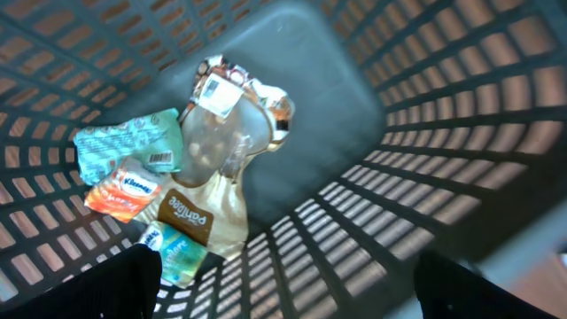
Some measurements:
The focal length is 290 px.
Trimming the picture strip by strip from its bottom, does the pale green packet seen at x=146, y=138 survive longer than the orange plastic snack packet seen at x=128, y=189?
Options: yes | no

yes

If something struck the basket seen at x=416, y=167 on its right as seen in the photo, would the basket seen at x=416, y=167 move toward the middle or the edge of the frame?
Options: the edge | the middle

the middle

